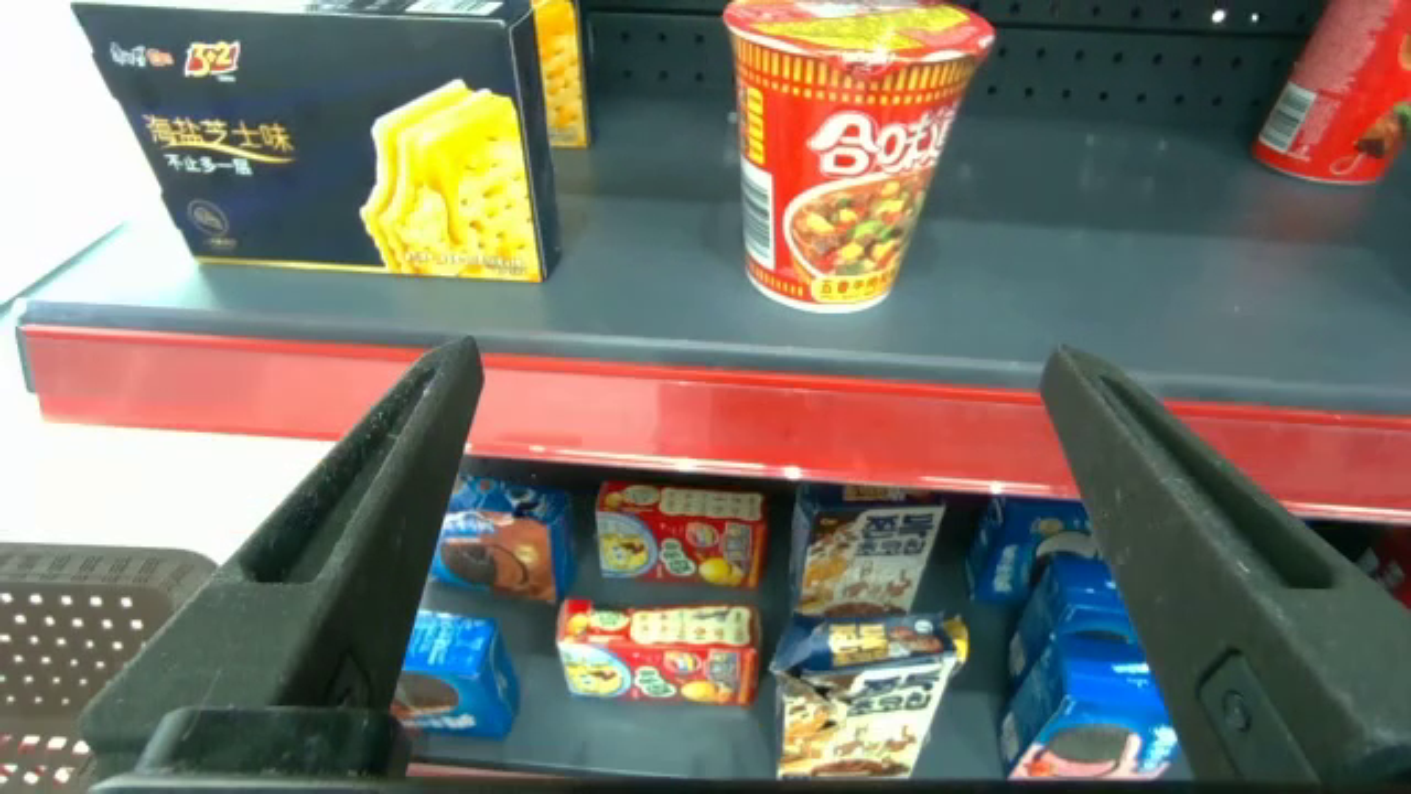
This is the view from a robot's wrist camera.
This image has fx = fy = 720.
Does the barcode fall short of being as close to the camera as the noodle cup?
Yes
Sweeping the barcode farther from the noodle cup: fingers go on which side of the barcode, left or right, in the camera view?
Left
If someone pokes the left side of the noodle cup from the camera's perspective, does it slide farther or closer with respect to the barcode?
Closer
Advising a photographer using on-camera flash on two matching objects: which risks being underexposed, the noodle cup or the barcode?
The barcode
